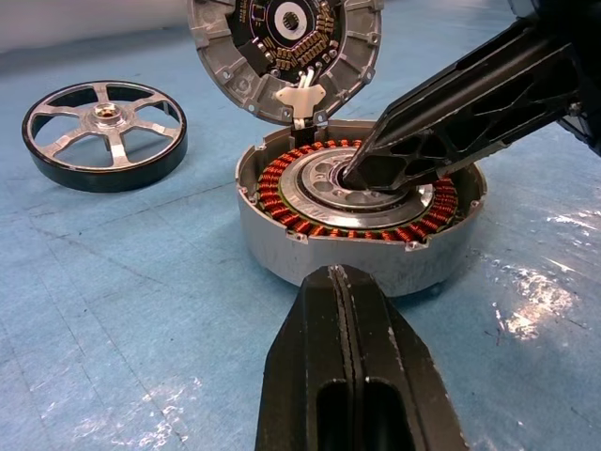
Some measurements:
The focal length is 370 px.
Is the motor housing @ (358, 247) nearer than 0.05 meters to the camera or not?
no
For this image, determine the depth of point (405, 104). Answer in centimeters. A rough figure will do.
12 centimeters from the camera.
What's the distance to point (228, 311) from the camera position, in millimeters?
I'd estimate 132 millimeters.
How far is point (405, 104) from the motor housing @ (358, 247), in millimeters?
Close to 52 millimeters.
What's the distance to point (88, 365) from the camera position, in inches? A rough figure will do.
5 inches from the camera.
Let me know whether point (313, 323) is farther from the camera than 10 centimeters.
no
